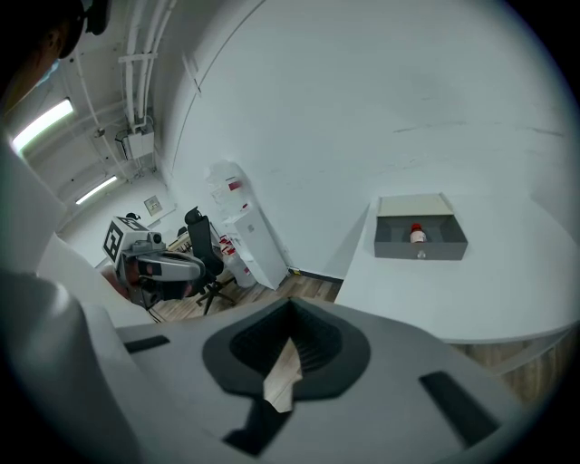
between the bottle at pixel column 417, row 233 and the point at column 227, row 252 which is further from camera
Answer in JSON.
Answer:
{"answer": "point at column 227, row 252"}
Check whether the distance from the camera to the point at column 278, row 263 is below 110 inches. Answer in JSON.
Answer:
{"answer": true}
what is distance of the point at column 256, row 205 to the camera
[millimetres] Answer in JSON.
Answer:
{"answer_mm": 1126}
